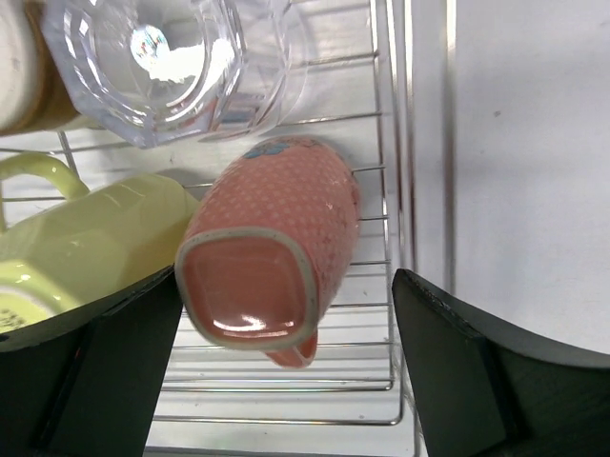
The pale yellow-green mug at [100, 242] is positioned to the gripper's left.
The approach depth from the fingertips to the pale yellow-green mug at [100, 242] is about 1.1 centimeters.
